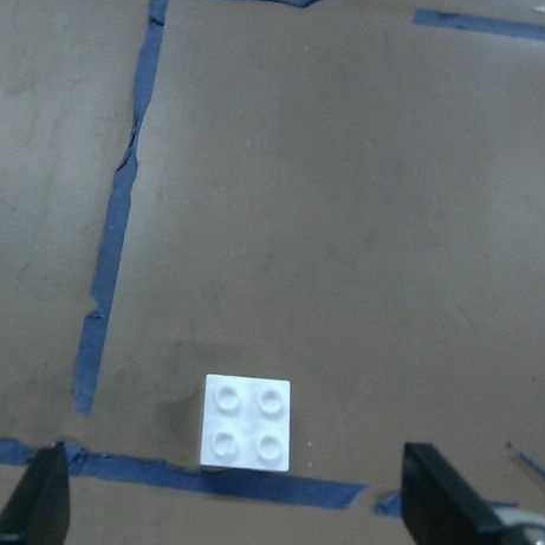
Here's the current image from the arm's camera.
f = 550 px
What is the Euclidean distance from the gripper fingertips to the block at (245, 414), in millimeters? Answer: 40mm
